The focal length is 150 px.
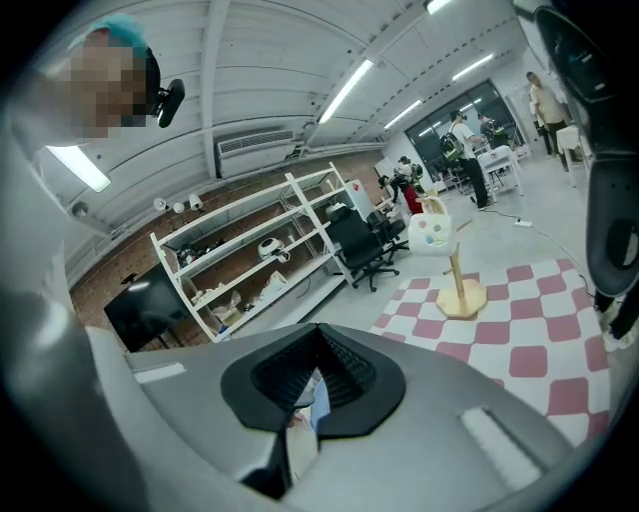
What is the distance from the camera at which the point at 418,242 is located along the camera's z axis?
28.1 centimetres

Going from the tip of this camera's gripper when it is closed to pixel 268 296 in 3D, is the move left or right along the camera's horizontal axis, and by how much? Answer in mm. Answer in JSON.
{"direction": "left", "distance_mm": 652}

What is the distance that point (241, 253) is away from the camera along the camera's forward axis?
2.166 m

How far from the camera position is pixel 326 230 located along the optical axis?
2431mm

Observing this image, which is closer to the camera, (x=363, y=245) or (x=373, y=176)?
(x=363, y=245)

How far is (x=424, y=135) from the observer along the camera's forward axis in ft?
12.358

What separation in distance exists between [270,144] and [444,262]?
2896 mm

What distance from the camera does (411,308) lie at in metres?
0.443

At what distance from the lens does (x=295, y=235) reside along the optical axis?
8.747 feet

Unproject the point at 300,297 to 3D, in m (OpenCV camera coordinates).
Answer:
(-0.345, 0.815, 2.434)

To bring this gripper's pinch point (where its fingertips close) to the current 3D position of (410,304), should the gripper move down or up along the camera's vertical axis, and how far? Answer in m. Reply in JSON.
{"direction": "down", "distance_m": 0.142}

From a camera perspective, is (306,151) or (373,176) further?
(373,176)

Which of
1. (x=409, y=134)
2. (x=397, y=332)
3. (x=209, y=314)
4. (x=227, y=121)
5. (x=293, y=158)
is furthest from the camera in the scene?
(x=409, y=134)

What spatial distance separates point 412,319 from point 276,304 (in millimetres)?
2207

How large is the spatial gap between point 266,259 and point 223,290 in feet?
2.077

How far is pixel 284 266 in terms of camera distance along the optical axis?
2.485 meters

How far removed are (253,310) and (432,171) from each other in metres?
6.330

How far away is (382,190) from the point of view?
442.9 centimetres

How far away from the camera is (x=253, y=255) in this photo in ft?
7.380

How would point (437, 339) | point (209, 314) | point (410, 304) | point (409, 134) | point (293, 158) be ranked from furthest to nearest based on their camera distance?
point (409, 134) → point (293, 158) → point (209, 314) → point (410, 304) → point (437, 339)

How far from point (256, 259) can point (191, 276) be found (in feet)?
3.267

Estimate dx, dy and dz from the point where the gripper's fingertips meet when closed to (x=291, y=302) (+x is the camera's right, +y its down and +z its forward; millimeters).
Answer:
(-484, 837, 2281)

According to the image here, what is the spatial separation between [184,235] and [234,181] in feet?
4.342

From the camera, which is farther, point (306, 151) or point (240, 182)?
point (306, 151)

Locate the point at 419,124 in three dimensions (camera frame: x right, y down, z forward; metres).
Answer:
(3.369, -4.220, 3.669)

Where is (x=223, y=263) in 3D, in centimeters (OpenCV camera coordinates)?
(-145.7, 22.0, 201.6)

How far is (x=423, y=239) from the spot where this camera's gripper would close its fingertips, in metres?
0.282
